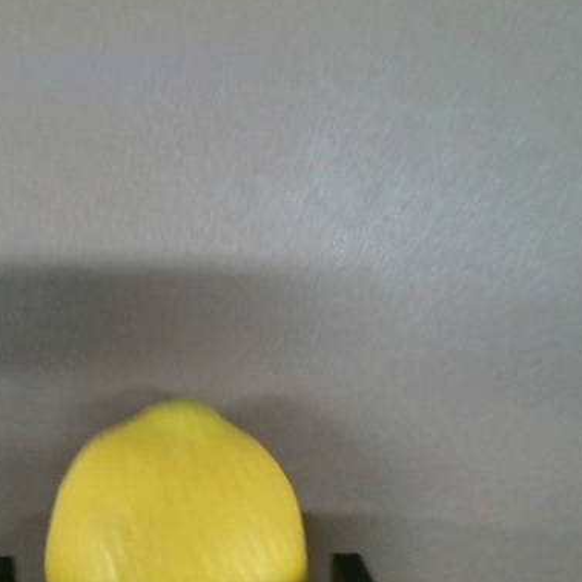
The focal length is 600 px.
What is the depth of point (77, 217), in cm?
15.0
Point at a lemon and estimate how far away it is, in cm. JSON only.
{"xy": [174, 565], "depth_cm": 11.5}
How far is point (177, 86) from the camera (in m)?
0.146
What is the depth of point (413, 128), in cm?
14.5
